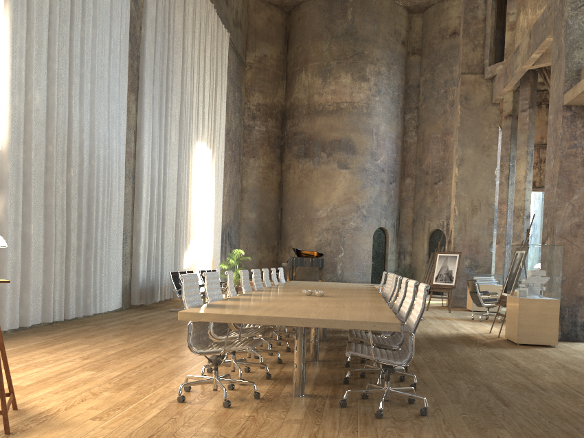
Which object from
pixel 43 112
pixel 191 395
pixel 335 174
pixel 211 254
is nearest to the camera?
pixel 191 395

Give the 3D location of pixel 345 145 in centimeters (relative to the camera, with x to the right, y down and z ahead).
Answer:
(207, -282, 2406)

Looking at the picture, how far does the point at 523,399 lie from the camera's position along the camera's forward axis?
529 centimetres

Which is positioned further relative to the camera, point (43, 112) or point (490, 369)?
point (43, 112)

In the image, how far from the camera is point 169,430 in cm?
389

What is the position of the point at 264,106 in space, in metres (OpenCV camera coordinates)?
(-1.15, -4.58, 25.27)

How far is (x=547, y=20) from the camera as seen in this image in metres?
12.4

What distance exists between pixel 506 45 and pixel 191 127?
857cm

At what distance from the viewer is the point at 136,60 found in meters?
13.0

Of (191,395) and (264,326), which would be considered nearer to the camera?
(191,395)

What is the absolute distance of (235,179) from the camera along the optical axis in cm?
2335

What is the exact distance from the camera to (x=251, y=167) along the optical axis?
2484 centimetres

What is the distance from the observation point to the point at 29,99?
851 cm

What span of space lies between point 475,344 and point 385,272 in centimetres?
235

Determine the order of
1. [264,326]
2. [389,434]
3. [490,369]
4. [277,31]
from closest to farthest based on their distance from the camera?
[389,434] < [264,326] < [490,369] < [277,31]

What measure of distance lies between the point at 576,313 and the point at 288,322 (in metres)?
7.40

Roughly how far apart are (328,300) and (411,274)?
1864 cm

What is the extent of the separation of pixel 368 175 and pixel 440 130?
332 cm

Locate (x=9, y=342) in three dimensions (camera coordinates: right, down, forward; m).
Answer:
(-3.52, 1.54, 7.34)

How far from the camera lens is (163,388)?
16.9ft

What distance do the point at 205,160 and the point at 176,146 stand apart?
2901mm

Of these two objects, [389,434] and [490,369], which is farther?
[490,369]

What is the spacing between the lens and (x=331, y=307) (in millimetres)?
5345
